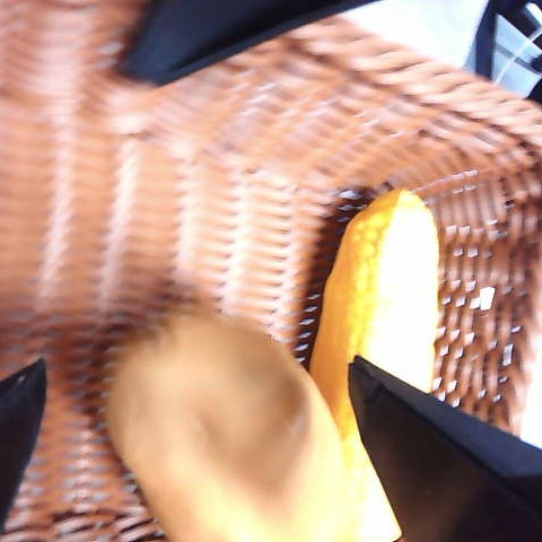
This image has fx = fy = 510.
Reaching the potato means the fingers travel 1 cm to the right, 2 cm down and 0 cm forward.
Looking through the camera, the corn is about 19 cm away.
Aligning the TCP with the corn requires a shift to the right.
